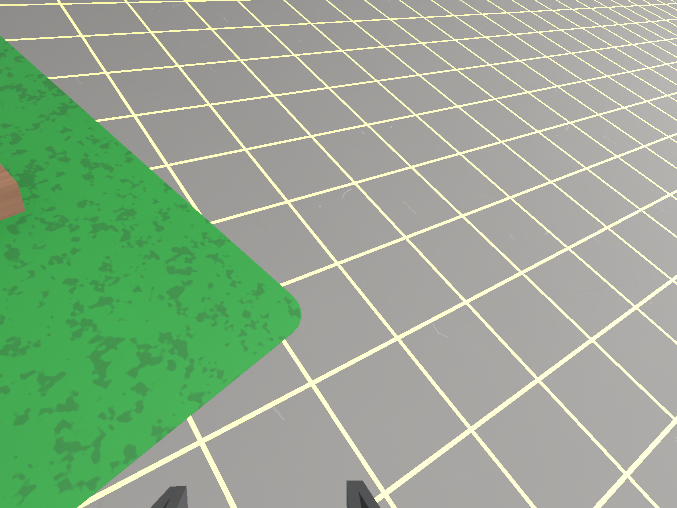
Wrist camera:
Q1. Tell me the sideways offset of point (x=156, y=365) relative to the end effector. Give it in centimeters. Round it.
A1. left by 6 cm

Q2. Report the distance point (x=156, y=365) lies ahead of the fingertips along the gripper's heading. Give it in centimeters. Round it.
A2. 13 cm

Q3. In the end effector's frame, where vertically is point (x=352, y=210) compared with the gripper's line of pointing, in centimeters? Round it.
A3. up by 5 cm

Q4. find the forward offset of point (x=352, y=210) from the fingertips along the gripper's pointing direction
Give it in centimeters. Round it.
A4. 24 cm

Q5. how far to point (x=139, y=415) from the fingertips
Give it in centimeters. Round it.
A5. 13 cm

